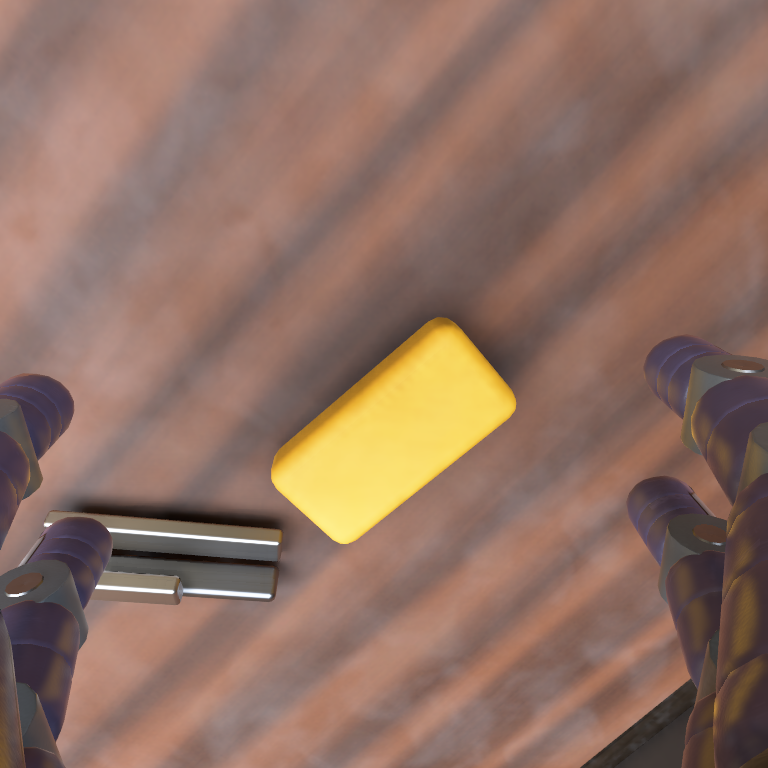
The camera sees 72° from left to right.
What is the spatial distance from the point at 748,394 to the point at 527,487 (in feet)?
0.523

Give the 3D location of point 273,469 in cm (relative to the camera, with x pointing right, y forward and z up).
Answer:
(-4.5, 21.5, -3.5)

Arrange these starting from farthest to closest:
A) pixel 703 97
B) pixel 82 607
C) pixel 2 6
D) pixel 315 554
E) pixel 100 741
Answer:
pixel 100 741 > pixel 315 554 > pixel 703 97 > pixel 2 6 > pixel 82 607

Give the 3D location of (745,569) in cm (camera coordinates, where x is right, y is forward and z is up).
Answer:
(4.4, 6.3, -2.2)

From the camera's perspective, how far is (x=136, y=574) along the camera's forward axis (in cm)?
21.9

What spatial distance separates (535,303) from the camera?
22.5 cm

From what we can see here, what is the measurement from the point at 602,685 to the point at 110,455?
0.953ft

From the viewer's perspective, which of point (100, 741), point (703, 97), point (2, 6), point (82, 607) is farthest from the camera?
point (100, 741)

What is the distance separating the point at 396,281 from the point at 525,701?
9.80 inches

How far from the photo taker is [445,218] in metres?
0.210

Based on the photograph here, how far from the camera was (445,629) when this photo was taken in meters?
0.277

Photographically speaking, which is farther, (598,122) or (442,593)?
(442,593)

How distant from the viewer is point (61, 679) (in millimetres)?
109

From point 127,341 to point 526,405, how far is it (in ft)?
0.571

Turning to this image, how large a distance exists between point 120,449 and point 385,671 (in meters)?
0.179

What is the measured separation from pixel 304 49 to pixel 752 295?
0.212 meters

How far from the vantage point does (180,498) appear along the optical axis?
240 millimetres

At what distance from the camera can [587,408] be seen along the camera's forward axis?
0.243 metres

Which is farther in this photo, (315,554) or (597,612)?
(597,612)

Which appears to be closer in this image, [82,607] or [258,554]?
[82,607]

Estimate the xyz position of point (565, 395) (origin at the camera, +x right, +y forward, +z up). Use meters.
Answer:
(0.083, 0.240, -0.005)

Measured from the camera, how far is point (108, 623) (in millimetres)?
258

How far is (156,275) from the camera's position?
208 millimetres
